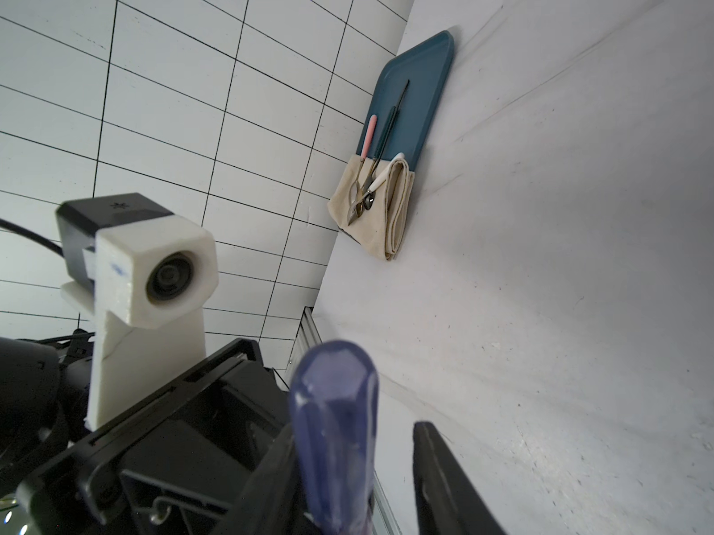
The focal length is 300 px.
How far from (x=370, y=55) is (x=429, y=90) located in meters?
0.216

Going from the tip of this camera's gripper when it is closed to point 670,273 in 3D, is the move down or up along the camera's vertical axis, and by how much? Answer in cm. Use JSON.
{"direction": "up", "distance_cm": 4.8}

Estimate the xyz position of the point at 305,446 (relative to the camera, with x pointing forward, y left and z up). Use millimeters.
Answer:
(66, 11, -37)

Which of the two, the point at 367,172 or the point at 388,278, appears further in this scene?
the point at 367,172

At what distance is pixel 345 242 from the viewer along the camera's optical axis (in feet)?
2.071

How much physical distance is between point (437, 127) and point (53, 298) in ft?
2.386

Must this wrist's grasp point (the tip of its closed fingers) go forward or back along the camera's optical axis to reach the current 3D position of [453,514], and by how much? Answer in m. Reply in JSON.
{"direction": "back", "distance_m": 0.035}

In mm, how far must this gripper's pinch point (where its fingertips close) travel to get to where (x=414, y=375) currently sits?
284

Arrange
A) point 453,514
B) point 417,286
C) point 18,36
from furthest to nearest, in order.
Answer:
point 18,36 → point 417,286 → point 453,514

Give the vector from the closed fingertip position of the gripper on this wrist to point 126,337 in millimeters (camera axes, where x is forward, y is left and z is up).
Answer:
(10, 82, 28)

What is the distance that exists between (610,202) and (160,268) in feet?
0.902

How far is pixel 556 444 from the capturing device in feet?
0.700

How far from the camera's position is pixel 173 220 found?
100 mm

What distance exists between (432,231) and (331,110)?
364 millimetres

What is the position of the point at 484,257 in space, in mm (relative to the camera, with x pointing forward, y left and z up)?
(304, -130, 9)

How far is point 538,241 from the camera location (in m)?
0.256

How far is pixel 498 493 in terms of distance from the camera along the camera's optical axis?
24.3 centimetres

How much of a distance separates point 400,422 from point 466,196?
0.265 meters

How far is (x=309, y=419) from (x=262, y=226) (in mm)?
616

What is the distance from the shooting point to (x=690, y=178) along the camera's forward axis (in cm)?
17.8

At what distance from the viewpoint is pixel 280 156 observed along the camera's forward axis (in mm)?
602

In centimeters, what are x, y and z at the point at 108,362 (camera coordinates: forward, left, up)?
(10.3, 8.4, -3.0)

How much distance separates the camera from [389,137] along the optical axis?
0.538 m

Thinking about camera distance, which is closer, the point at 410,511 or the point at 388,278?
the point at 410,511

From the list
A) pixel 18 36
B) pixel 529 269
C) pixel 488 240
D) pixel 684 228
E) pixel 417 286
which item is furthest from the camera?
pixel 18 36

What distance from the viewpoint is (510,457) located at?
240mm
